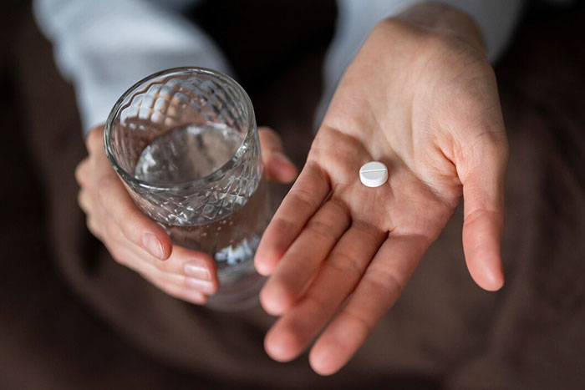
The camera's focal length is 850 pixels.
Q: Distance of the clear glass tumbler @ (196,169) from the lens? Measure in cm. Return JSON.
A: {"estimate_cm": 41.4}
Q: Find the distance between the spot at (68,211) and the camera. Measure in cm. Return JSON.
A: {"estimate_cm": 55.9}
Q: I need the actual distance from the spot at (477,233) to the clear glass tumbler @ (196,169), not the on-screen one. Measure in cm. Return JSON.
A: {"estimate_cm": 14.2}
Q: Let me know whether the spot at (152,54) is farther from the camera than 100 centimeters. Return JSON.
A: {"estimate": false}
